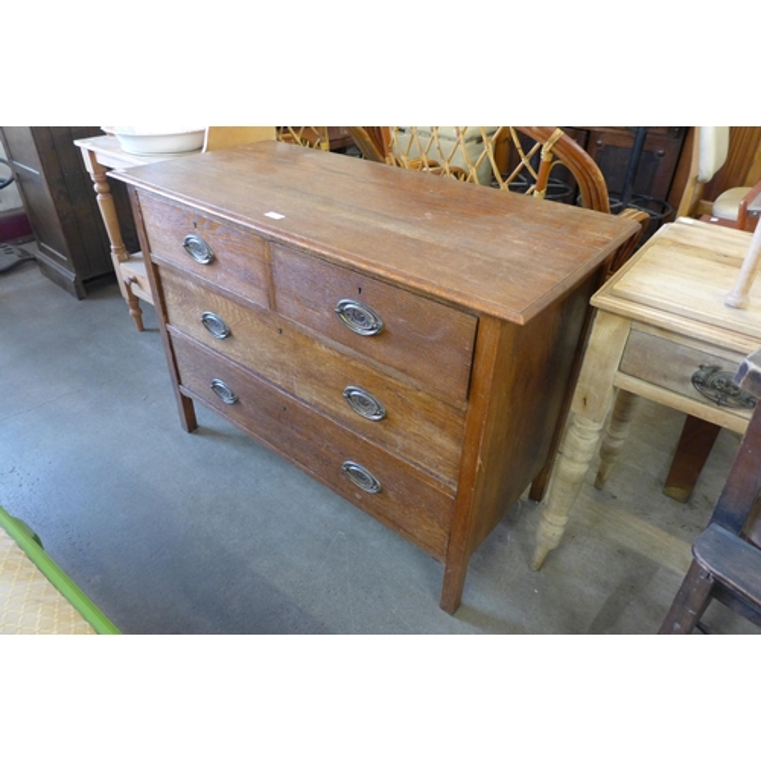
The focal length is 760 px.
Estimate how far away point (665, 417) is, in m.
2.553
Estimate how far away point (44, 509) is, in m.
2.173
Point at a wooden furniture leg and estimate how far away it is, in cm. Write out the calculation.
Location: (580, 428)
Edges: (538, 568), (617, 315)
Apparent span = sqrt((617 - 538)**2 + (568 - 315)**2) = 265 px
Actual span ~ 57.9 cm
Distance = focal length * actual span / apparent span = 760 * 57.9 / 265 = 166.1 cm
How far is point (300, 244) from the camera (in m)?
1.568
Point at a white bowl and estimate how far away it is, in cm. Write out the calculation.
Location: (157, 139)
Edges: (101, 128), (203, 142)
Apparent span = sqrt((203 - 101)**2 + (142 - 128)**2) = 103 px
Actual span ~ 32.3 cm
Distance = focal length * actual span / apparent span = 760 * 32.3 / 103 = 238.3 cm
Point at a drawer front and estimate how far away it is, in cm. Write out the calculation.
Location: (321, 375)
Edges: (160, 277), (458, 454)
Apparent span = sqrt((458 - 160)**2 + (454 - 277)**2) = 347 px
Actual span ~ 80.1 cm
Distance = focal length * actual span / apparent span = 760 * 80.1 / 347 = 175.4 cm
